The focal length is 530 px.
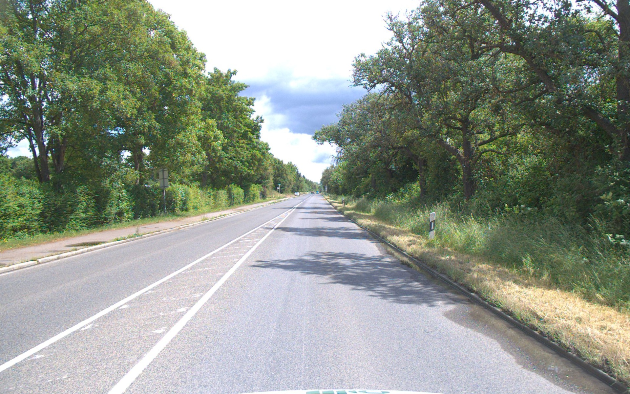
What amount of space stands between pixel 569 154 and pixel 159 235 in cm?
1570

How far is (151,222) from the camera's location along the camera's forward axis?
29173 mm

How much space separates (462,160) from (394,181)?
834 inches

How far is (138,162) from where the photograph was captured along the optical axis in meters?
32.0

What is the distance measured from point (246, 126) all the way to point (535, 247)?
5574 cm

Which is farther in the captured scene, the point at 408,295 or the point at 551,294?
the point at 408,295

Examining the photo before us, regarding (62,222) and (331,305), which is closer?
(331,305)

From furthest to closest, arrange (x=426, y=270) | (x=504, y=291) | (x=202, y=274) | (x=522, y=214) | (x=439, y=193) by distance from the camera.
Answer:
(x=439, y=193) → (x=522, y=214) → (x=426, y=270) → (x=202, y=274) → (x=504, y=291)

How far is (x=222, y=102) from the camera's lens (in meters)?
54.0

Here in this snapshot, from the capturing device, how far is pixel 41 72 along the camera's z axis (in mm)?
18997

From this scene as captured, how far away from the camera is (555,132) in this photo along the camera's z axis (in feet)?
43.7

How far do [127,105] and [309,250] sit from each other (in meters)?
11.2

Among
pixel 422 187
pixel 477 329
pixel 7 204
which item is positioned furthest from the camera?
pixel 422 187

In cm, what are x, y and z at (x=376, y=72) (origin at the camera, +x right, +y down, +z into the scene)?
(234, -478, 2196)

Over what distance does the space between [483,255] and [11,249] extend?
44.1 feet

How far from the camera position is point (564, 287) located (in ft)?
28.4

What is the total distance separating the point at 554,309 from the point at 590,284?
2.50m

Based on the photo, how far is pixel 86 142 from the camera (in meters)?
23.3

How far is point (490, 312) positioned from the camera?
7529 millimetres

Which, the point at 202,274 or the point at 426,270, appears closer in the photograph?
the point at 202,274

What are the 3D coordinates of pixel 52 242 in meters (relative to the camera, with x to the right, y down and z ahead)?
(-9.07, 1.56, 17.96)

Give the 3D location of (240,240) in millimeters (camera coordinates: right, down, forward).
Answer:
(-2640, 1453, 17446)

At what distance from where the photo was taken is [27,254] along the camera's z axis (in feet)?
48.2
